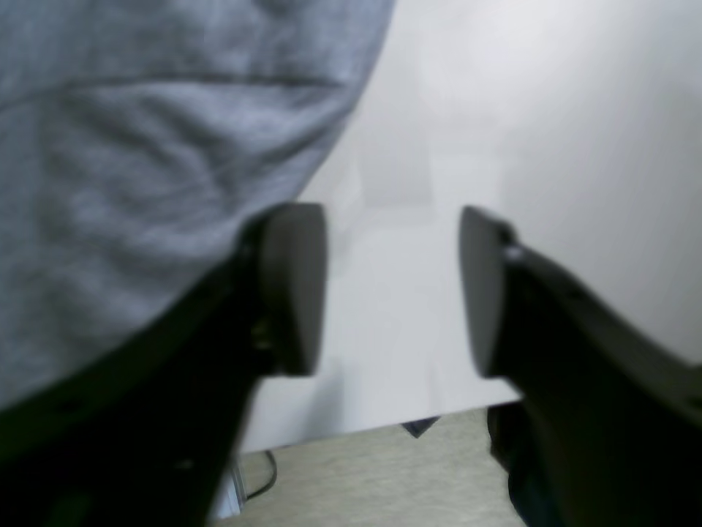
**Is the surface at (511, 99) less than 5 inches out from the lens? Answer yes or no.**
no

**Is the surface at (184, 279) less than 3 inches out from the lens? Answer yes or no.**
no

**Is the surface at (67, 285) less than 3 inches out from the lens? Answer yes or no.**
no

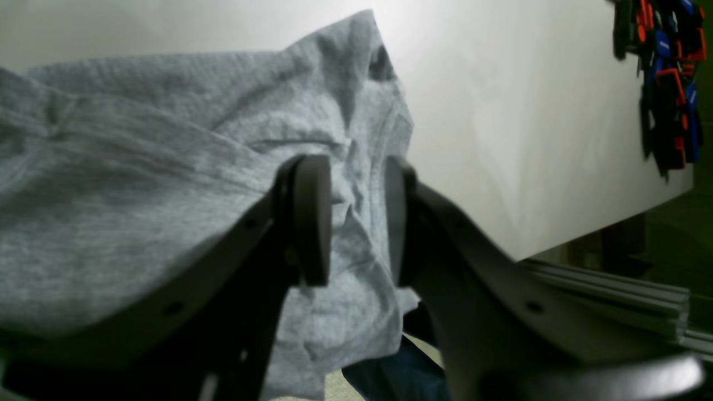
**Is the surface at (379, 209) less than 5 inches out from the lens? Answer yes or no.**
no

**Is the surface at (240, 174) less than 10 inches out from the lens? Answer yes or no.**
yes

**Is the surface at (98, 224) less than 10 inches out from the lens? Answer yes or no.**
yes

